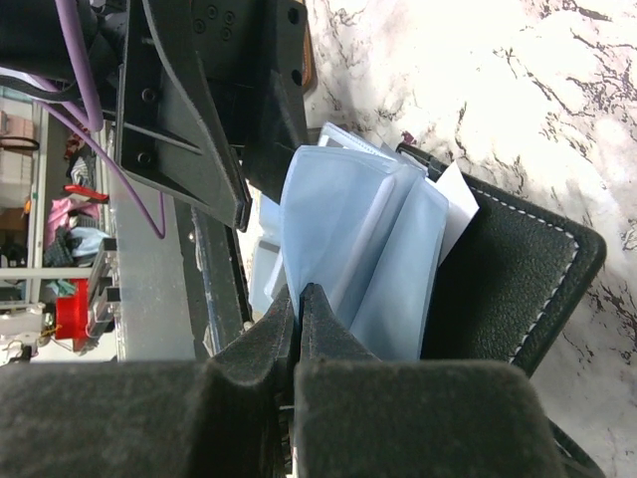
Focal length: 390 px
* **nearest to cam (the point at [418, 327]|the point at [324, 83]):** The point at [418, 327]
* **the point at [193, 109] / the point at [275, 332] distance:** 4.3 inches
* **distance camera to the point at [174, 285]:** 20.6 inches
